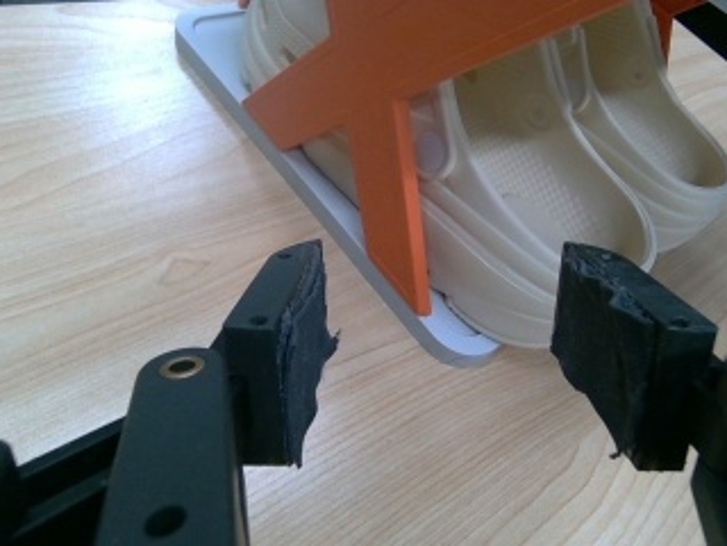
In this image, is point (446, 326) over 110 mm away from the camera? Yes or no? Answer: yes
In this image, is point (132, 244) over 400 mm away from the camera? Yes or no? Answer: no
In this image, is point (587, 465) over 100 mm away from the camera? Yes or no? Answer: yes
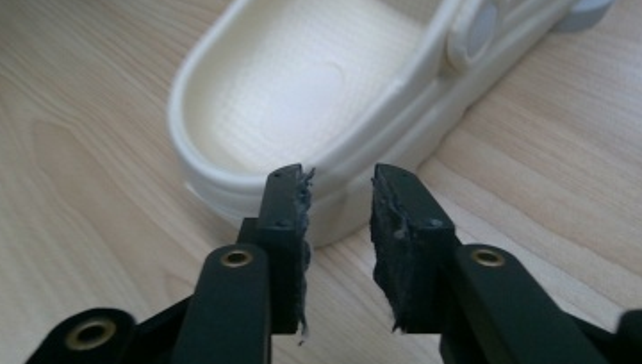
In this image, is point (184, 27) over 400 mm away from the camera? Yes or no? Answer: no
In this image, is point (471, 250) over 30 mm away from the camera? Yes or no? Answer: yes
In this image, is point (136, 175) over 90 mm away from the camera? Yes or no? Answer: yes
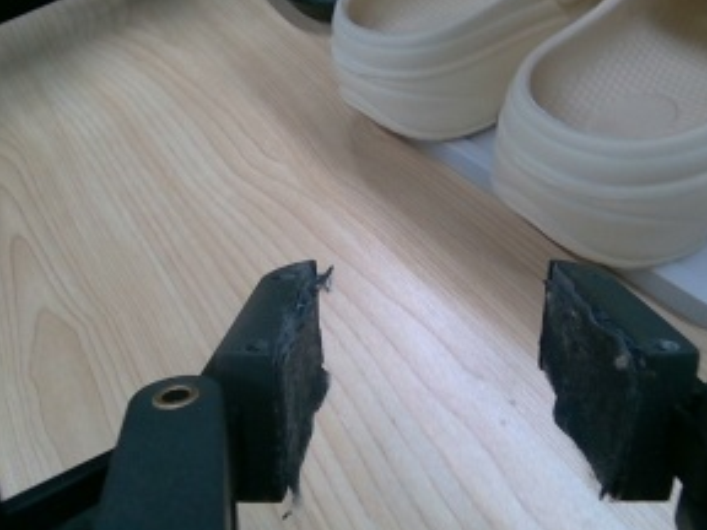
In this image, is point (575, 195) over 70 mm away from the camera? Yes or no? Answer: yes
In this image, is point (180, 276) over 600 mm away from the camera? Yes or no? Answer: no
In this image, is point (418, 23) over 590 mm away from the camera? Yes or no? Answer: no
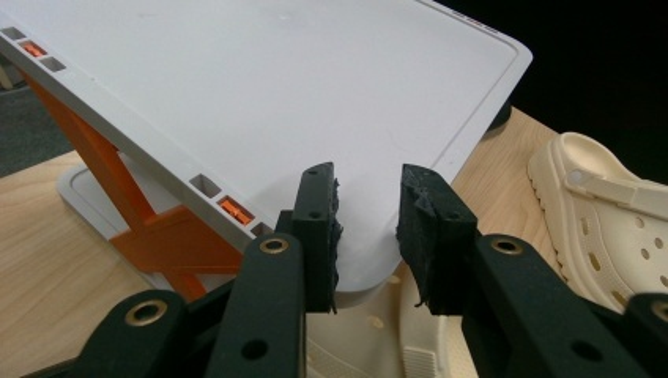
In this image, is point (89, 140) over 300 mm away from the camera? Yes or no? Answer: no
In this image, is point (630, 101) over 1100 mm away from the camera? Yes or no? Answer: no
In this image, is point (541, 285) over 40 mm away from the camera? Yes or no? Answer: yes
